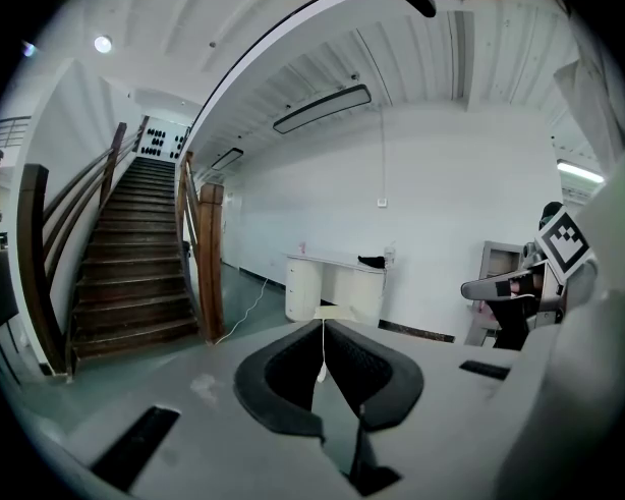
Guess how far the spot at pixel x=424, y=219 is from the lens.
123.7 centimeters

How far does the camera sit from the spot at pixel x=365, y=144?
152.0 centimeters

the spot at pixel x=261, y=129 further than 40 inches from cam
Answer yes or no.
yes

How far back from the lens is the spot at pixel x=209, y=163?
292.7 centimeters

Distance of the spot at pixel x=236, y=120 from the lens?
171.4 centimeters

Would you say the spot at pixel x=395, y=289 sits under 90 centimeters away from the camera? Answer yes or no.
no

